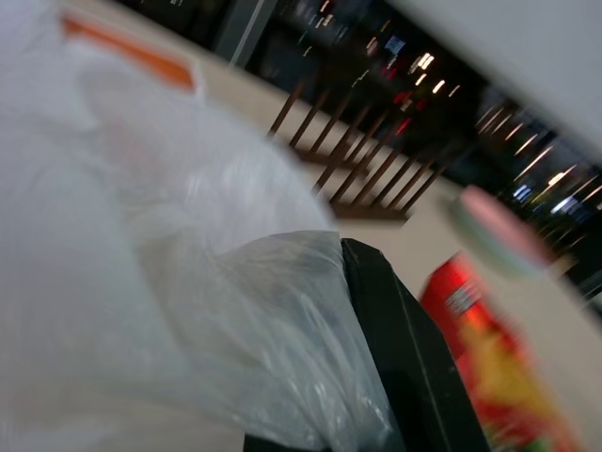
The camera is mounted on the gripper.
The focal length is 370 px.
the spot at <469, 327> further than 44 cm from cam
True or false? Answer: False.
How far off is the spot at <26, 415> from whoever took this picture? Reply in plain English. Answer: That's 13.9 cm.
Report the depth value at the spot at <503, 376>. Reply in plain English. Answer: Somewhere near 21.1 cm.
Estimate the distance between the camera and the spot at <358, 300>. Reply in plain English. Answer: It's roughly 6.6 cm from the lens.
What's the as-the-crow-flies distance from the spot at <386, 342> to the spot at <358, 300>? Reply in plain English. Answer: About 0.9 cm.
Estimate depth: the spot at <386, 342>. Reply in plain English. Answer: 6.1 cm from the camera.
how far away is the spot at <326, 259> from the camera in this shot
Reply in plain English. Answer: Close to 7.8 cm.
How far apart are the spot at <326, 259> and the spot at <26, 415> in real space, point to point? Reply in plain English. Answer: They're about 14.3 cm apart.
